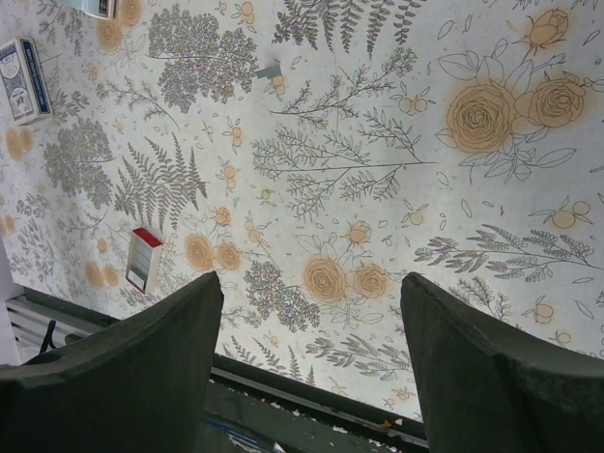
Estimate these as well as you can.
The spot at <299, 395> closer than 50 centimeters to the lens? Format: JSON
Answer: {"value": true}
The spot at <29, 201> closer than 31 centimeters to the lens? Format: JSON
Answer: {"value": false}
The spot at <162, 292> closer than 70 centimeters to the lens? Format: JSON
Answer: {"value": true}
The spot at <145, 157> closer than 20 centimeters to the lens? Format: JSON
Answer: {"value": false}
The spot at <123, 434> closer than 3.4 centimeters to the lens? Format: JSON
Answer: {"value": false}
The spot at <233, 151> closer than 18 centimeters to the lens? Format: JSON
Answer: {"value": false}
